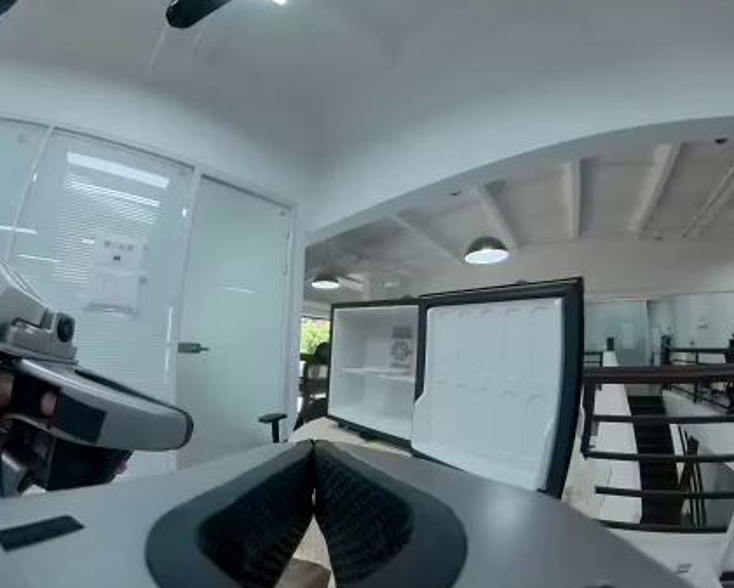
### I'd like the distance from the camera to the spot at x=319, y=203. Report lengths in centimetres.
248.9 cm

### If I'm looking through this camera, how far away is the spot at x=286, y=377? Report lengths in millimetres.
2103 mm

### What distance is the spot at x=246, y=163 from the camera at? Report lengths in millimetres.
1996 mm

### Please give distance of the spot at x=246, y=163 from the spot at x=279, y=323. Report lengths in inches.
56.2 in

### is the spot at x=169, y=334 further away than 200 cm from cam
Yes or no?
no

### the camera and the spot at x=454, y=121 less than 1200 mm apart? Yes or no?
no

